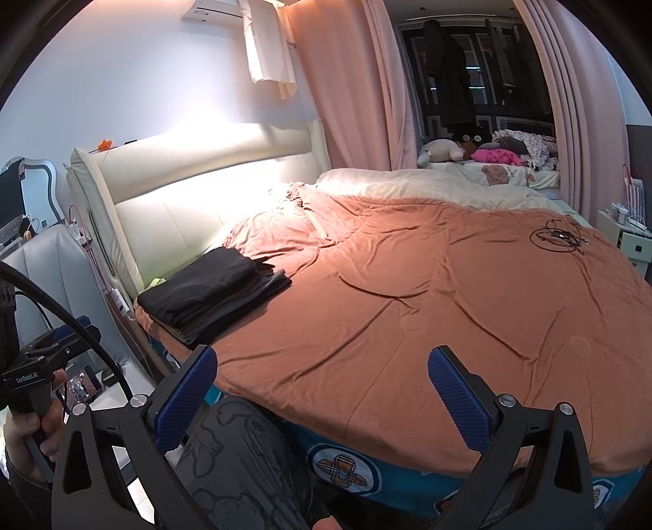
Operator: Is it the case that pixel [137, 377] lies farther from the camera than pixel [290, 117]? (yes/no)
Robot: No.
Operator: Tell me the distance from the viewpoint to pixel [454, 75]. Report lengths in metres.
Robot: Around 1.33 m.
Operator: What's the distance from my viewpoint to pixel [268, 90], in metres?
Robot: Around 1.51 m.
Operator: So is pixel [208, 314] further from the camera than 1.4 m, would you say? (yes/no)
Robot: No.
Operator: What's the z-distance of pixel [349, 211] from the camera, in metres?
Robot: Around 1.21 m.
